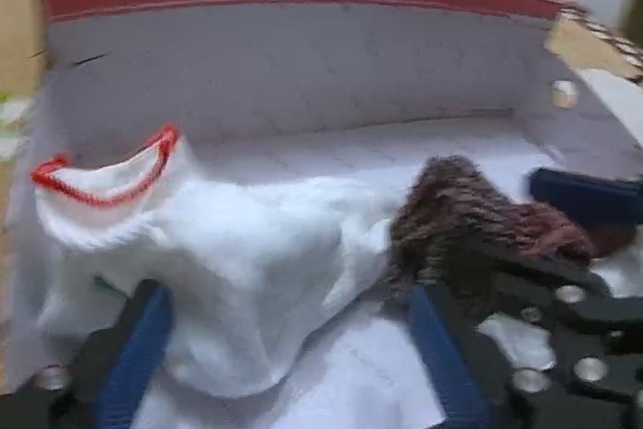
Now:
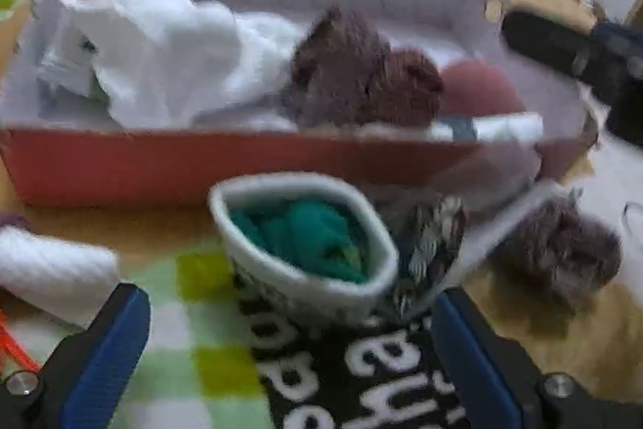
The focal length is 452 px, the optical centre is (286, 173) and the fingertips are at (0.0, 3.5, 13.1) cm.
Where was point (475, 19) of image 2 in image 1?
[543, 106]
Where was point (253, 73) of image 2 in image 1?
[348, 272]
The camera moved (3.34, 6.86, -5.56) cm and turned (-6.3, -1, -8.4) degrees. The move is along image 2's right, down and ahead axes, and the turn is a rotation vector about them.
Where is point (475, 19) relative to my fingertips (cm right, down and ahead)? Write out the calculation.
Match in image 1: (543, 106)
Lens distortion: too large to triangulate
Estimated depth ≈ 30.4 cm
Right of the camera ≈ 14.2 cm
Down from the camera ≈ -11.5 cm
Offset = (right, down, depth) − fingertips = (14.2, -11.5, 30.4) − (0.0, 3.5, 13.1) = (14.2, -15.0, 17.3) cm
Would the fingertips close on that exact spot? no
